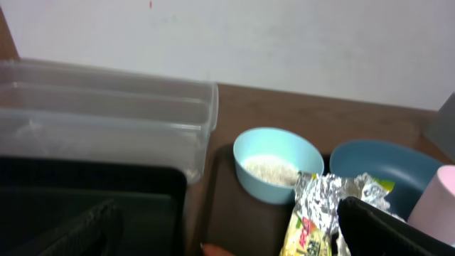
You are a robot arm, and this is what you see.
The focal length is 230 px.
How much more must the gripper move forward for its fingers to be level with the dark brown serving tray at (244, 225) in inches? Just the number. Answer: 4.6
is the dark brown serving tray left of the jaws
Answer yes or no. Answer: no
From the wrist camera's point of view, how high or low is the dark brown serving tray relative to the gripper's aim in inches? Answer: down: 5.6
Where is the pale pink cup left-right relative to the gripper fingers, and how far in inches? Answer: right: 8.5
Advance the TCP 9 in along its approach direction: would it remain short of the pale pink cup? Answer yes or no. Answer: no
